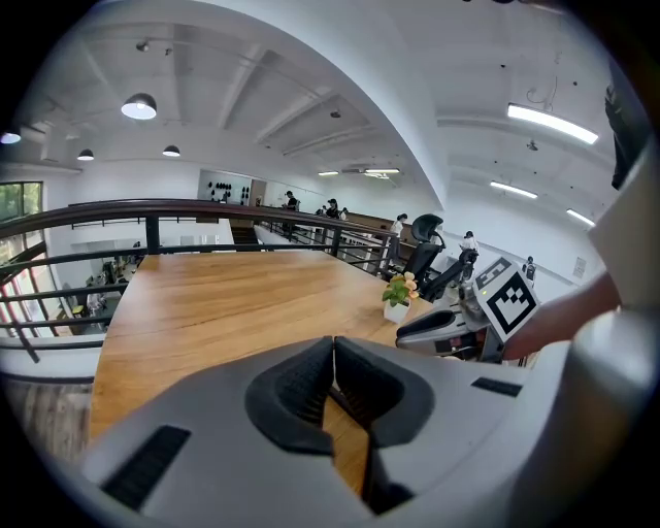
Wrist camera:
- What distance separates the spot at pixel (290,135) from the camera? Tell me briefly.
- Roughly 12.9 feet.
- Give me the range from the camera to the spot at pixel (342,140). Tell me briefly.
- About 12.3 feet.
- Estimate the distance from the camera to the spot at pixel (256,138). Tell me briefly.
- Approximately 13.3 feet.
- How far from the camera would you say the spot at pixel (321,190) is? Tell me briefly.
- 18.8 feet or so.
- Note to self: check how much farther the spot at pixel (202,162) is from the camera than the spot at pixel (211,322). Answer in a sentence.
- The spot at pixel (202,162) is 11.3 feet farther back.
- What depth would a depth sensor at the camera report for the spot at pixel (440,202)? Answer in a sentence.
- The camera is 11.3 feet from the spot at pixel (440,202).
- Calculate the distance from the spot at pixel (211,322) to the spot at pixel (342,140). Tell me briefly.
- About 16.5 feet apart.
